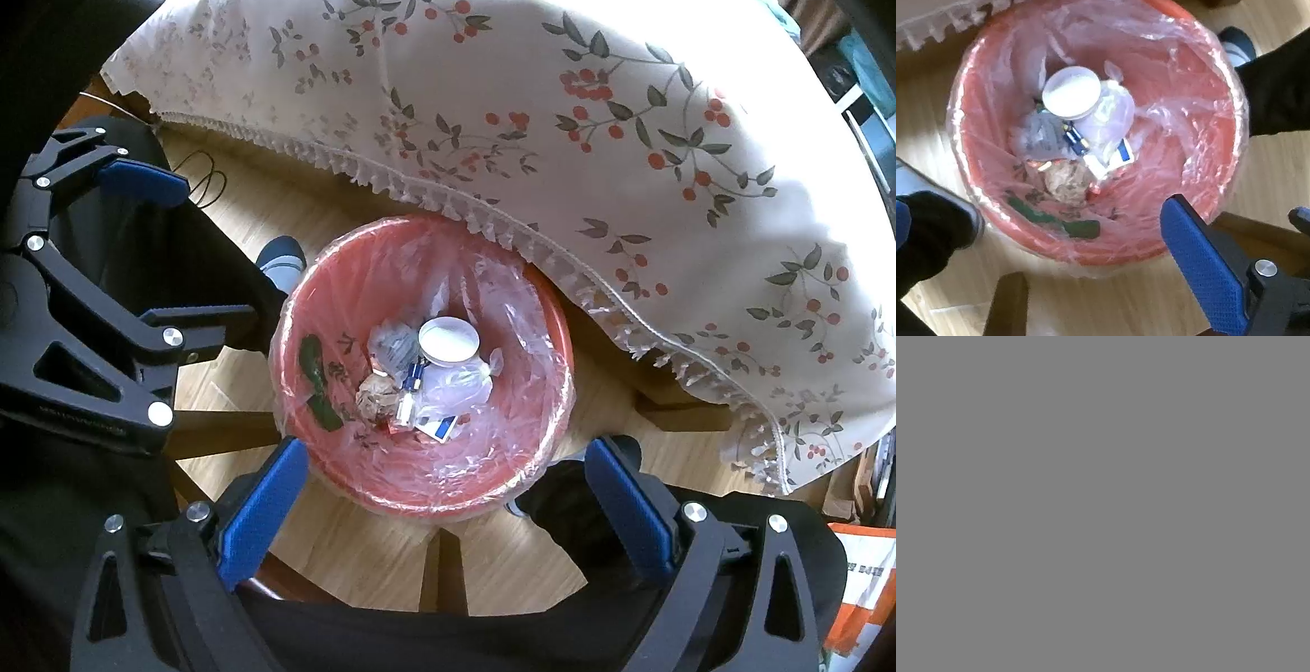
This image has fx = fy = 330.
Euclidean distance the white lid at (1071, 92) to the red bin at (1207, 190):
24.9 cm
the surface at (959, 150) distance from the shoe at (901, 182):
27.0 cm
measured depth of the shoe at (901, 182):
47.3 cm
